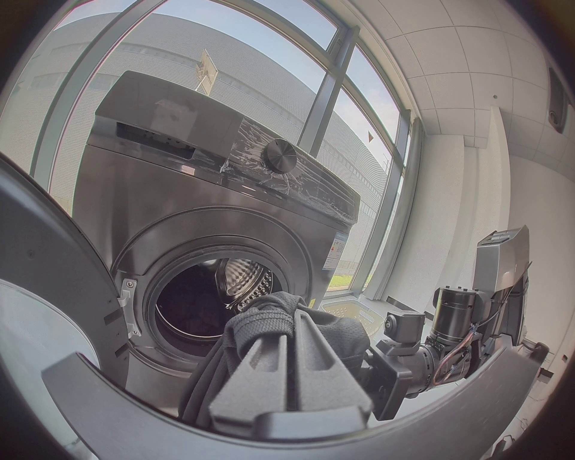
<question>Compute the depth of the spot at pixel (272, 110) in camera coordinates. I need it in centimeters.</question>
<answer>Looks like 83.3 cm.</answer>
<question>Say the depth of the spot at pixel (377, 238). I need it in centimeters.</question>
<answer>182.1 cm or so.</answer>
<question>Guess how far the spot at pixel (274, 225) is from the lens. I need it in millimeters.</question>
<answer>The depth is 289 mm.</answer>
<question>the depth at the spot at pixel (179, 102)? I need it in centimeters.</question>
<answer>Depth: 14.7 cm.</answer>
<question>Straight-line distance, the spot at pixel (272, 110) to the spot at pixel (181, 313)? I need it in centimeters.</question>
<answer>approx 111.6 cm</answer>
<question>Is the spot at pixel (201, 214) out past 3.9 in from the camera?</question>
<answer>Yes</answer>
